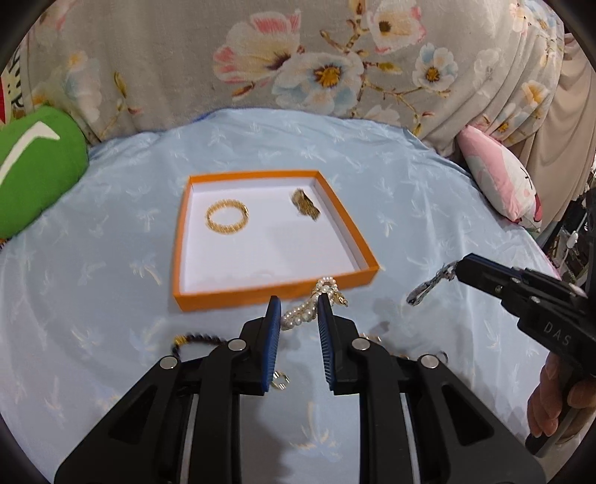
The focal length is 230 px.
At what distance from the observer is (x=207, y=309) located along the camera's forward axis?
204 millimetres

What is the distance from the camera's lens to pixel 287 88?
450 mm

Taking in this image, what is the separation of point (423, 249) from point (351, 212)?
12.7 centimetres

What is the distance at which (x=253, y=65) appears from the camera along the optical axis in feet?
1.238

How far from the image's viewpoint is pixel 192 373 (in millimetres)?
67

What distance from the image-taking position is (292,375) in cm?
17.4

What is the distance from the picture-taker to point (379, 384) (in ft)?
0.189

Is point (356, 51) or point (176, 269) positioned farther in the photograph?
point (356, 51)

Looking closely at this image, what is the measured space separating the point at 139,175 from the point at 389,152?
0.534 m

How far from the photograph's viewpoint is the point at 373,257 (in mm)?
245

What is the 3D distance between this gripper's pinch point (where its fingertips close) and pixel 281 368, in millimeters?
90

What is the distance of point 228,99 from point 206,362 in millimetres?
540

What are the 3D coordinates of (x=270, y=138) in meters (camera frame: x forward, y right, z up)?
(0.435, -0.056, 0.213)

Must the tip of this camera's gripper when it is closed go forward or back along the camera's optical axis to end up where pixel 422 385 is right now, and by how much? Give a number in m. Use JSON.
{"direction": "back", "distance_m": 0.075}

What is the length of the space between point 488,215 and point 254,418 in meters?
0.684

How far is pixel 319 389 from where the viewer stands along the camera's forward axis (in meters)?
0.167

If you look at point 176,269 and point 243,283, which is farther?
point 243,283

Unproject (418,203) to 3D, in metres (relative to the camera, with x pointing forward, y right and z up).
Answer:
(0.390, 0.228, 0.073)

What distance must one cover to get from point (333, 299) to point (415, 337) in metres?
0.142

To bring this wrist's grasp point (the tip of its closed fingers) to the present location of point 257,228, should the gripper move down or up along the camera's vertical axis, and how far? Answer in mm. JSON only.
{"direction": "up", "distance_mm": 52}

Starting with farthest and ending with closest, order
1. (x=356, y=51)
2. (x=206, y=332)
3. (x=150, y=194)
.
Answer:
(x=356, y=51) > (x=150, y=194) > (x=206, y=332)

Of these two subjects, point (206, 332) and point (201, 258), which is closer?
point (206, 332)

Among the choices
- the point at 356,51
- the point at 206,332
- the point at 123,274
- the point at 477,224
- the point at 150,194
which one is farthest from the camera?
the point at 477,224

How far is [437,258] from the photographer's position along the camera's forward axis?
305 mm

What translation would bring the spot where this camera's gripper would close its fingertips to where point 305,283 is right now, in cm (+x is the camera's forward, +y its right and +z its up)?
(7.9, 0.7, -0.3)

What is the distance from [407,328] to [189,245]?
269 millimetres

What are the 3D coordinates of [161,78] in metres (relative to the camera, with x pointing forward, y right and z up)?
(0.327, -0.290, 0.346)
